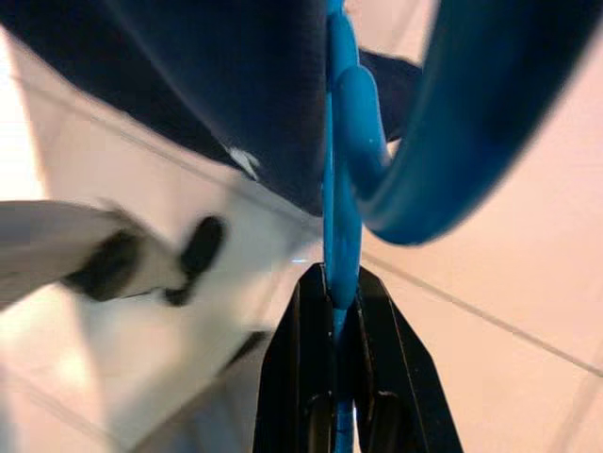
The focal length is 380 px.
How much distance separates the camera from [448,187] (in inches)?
2.39

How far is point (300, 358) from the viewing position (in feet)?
0.231

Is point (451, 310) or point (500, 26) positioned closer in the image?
point (500, 26)

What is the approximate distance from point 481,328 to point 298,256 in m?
0.356

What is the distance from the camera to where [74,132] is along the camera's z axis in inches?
32.61

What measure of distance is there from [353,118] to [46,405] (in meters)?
1.025

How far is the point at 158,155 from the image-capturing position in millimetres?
782

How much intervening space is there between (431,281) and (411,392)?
660 mm

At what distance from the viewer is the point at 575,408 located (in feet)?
2.192

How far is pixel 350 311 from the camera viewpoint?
0.083m

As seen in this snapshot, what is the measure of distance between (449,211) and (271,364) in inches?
1.69

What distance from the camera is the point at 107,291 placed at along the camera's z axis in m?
0.404

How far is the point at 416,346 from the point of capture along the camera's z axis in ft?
0.245

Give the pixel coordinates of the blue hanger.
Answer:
[344,160]

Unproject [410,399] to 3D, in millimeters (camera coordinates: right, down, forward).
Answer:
(19, 31, 65)

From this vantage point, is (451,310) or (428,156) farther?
(451,310)

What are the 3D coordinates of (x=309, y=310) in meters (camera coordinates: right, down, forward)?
(0.002, 0.019, 0.080)
